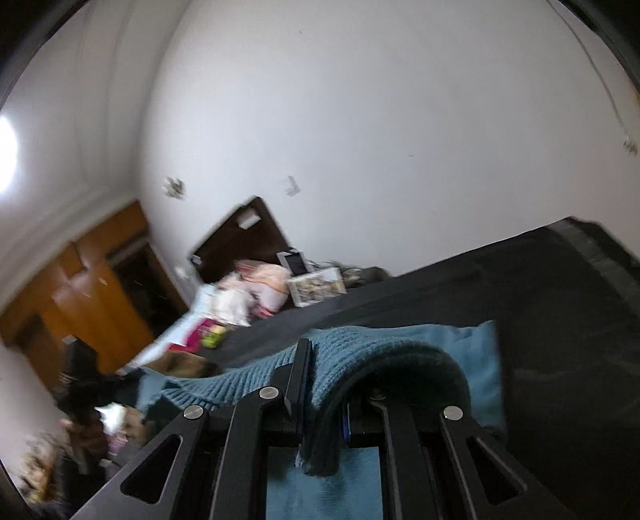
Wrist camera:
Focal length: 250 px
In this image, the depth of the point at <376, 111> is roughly 72.6 cm.
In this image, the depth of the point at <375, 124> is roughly 76.2 cm.
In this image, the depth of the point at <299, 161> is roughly 105.6 cm.
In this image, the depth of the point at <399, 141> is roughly 75.0 cm.
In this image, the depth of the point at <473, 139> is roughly 58.8 cm.
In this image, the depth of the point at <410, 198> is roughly 86.1 cm.
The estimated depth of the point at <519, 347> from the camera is 19.1 cm.
